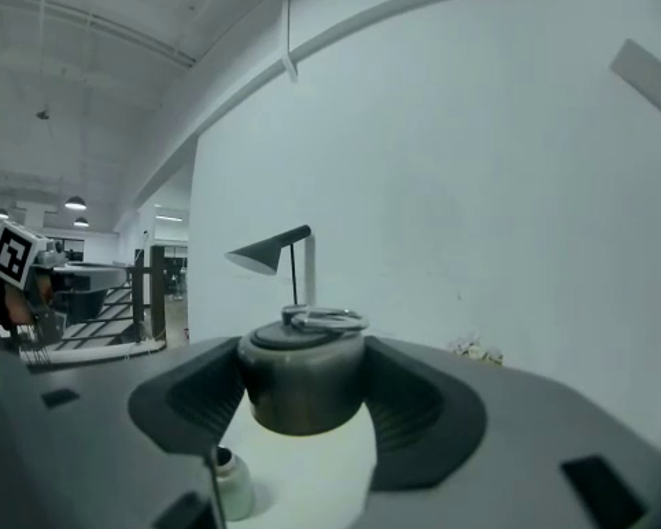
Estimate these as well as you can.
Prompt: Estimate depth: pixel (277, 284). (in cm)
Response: ~83.6 cm.

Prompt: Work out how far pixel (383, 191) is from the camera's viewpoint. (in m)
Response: ~0.610 m.

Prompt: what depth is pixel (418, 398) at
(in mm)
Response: ~76 mm.

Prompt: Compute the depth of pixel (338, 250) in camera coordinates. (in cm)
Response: ~69.4 cm.

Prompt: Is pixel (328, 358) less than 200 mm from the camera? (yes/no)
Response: Yes.

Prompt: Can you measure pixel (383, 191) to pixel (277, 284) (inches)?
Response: ~21.3 in.

